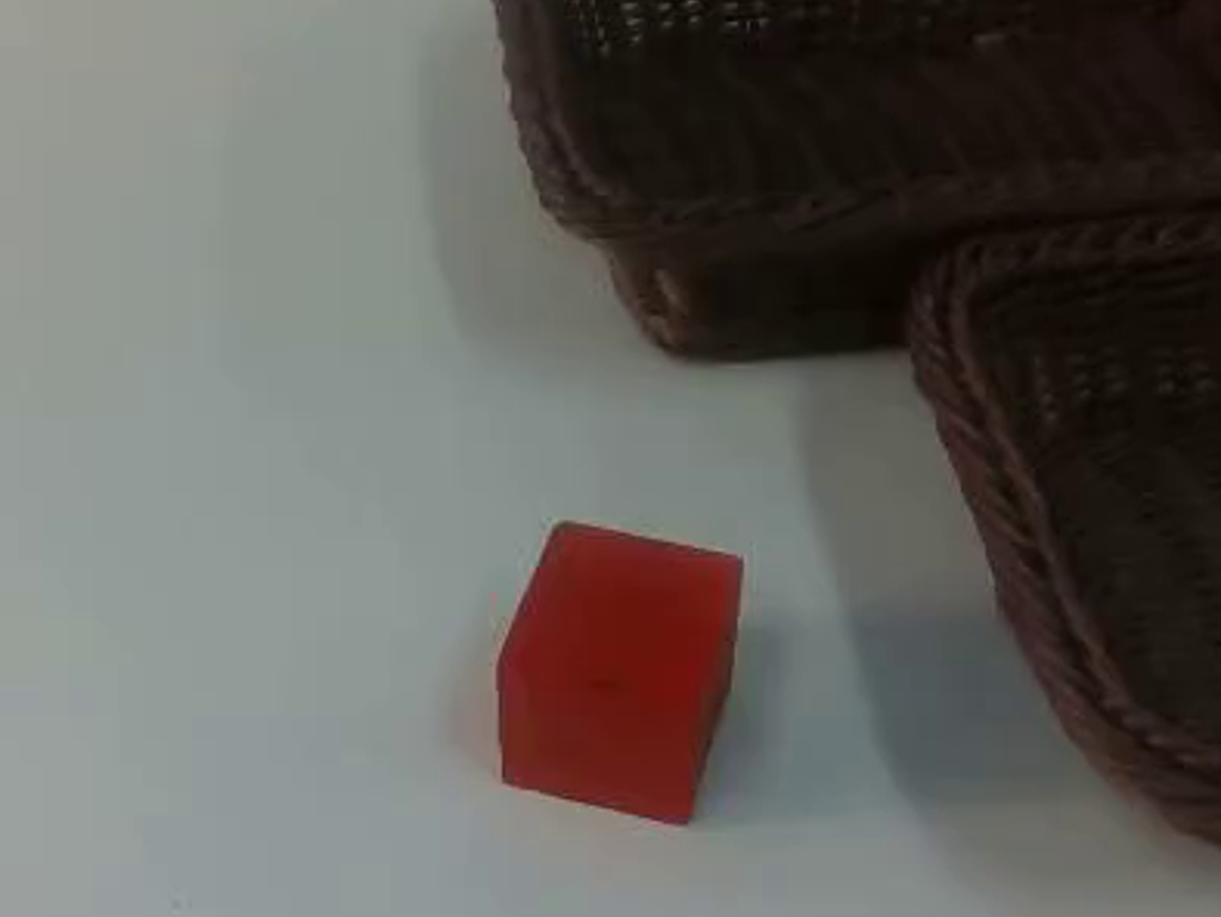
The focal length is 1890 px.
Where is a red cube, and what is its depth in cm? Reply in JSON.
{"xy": [621, 633], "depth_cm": 44.1}
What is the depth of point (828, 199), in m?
0.50
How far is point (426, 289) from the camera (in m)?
0.59
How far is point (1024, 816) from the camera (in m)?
0.46
